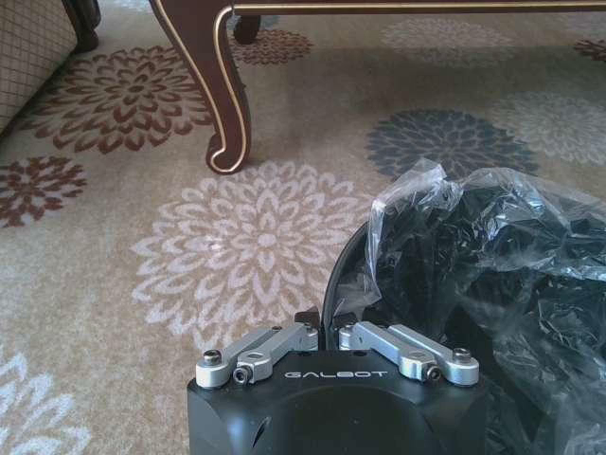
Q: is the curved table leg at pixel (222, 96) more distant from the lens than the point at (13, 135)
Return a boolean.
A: false
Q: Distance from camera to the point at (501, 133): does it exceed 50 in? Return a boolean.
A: false
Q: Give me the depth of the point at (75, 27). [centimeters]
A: Around 108.6 cm.
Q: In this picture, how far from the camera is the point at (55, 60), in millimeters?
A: Approximately 988 mm.
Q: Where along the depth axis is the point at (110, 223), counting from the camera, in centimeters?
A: Around 68.3 cm.
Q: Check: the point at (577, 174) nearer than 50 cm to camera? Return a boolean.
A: false
